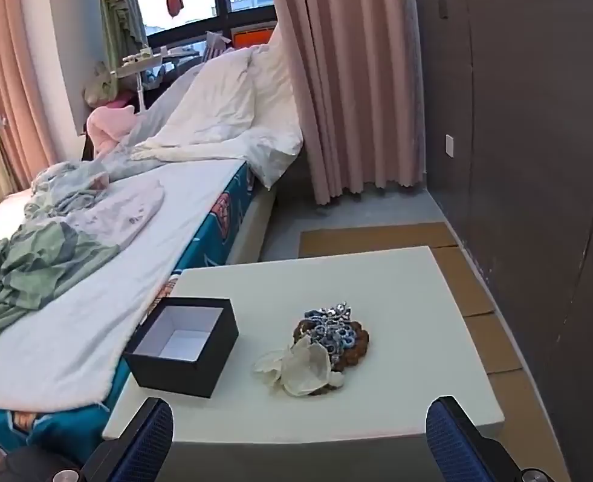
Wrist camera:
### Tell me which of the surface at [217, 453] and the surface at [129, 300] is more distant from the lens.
surface at [129, 300]

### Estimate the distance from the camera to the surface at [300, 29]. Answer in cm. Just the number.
156.5

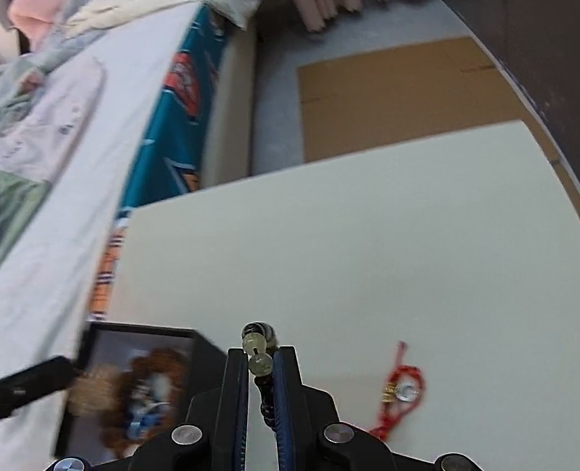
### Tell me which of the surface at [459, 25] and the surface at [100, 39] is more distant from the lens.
surface at [459, 25]

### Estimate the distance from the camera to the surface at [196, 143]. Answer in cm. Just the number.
67.4

